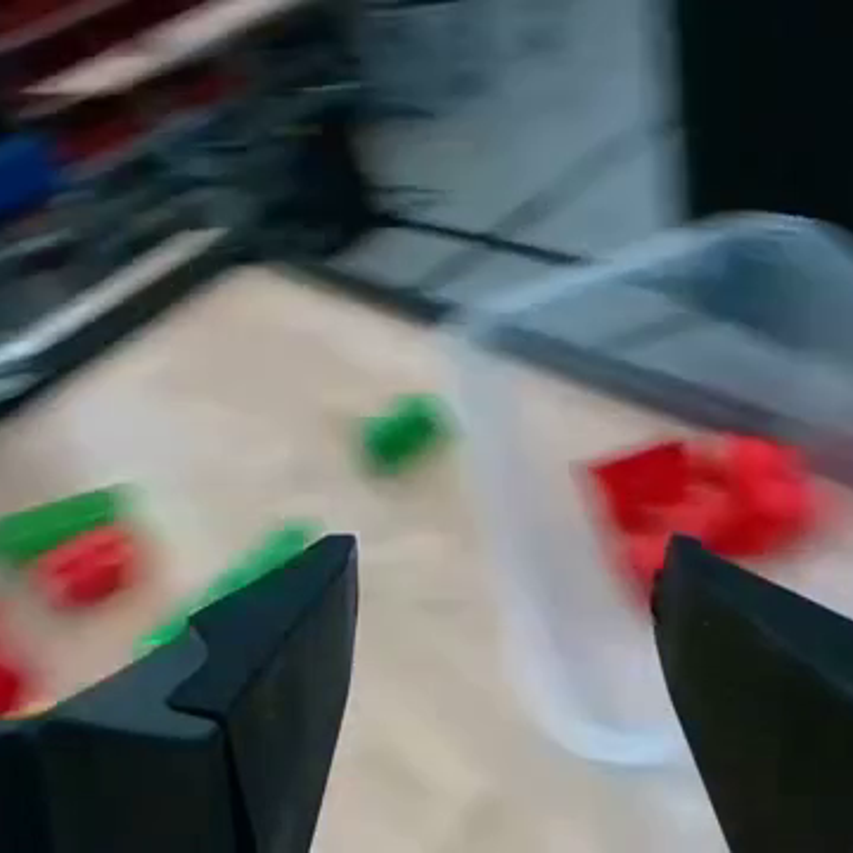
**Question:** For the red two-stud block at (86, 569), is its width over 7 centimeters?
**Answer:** No

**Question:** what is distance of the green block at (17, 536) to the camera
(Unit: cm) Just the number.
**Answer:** 58.2

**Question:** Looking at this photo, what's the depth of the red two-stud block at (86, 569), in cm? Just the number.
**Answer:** 52.7

